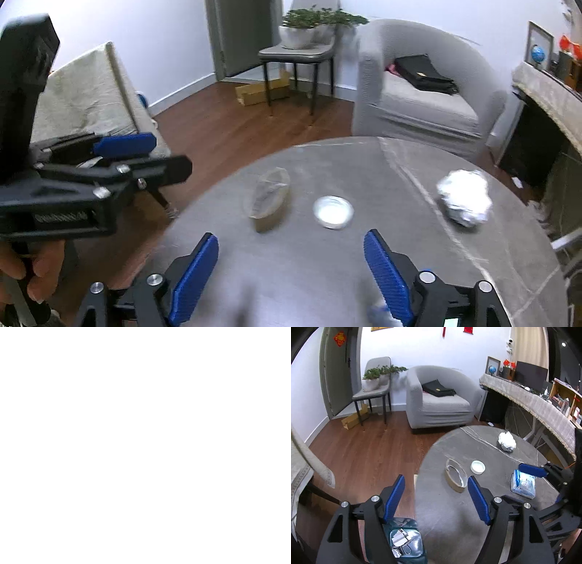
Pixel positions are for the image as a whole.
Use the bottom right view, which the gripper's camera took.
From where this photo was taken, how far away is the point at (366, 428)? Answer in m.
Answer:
1.151
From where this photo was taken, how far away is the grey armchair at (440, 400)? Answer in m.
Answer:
0.974
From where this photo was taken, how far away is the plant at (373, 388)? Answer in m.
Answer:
0.949
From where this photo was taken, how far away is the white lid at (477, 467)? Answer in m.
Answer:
0.220
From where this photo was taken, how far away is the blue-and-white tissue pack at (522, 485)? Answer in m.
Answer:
0.175
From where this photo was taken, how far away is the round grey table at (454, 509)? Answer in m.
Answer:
0.159
